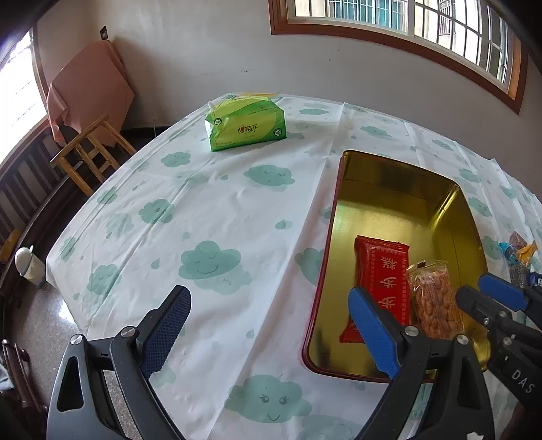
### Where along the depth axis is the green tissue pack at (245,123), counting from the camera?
Approx. 0.312 metres

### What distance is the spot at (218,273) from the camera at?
Approx. 0.200 metres

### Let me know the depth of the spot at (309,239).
Approx. 0.217 metres

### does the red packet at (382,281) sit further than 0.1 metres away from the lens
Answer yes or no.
Yes

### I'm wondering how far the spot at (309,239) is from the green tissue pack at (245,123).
Approx. 0.225 metres

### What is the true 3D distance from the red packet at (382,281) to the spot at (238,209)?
Approx. 0.178 metres

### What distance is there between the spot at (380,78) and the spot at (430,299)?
Approx. 1.154 metres

